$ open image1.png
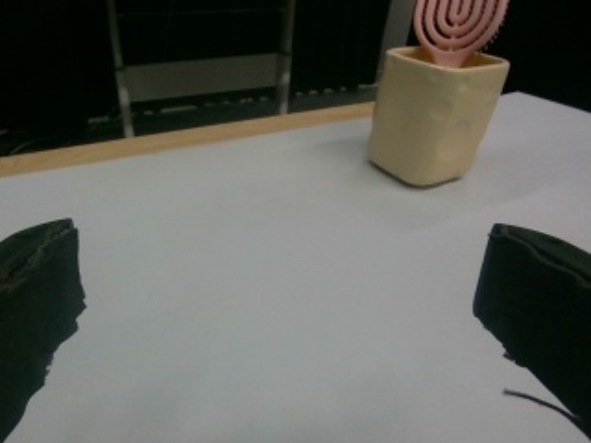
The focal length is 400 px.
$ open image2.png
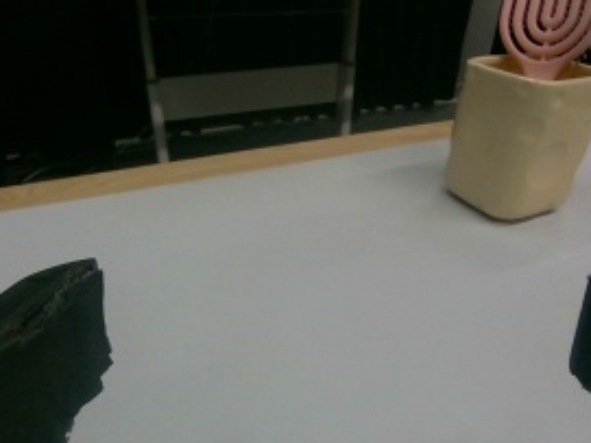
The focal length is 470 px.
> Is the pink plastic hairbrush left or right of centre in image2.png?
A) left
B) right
B)
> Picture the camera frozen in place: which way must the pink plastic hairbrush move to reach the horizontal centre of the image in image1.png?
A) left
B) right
A)
